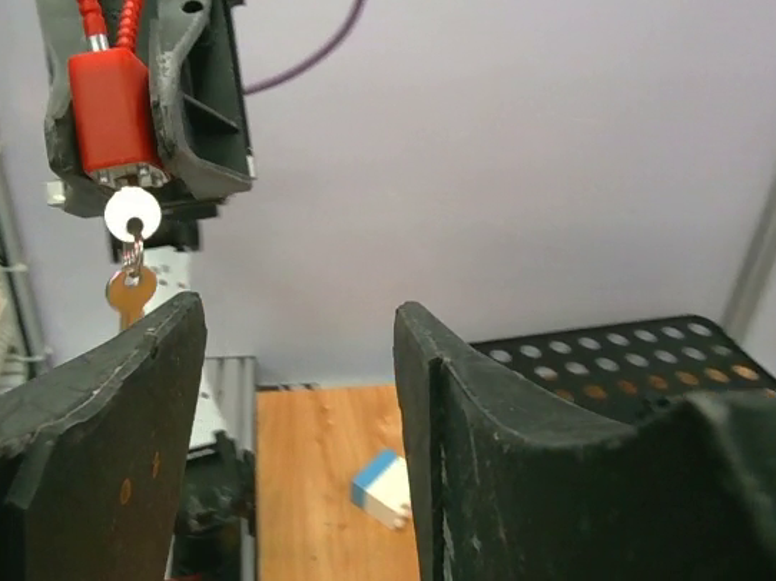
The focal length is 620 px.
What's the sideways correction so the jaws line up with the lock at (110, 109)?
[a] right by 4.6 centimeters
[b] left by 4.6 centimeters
b
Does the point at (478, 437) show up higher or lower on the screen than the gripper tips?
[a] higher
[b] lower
b
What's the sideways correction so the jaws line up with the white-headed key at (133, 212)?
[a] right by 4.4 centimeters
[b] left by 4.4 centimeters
b
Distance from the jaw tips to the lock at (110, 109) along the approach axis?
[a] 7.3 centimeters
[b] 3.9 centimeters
b
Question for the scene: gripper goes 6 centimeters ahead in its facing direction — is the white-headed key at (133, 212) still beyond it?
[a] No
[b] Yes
a
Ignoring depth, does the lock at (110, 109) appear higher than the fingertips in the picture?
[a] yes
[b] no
a
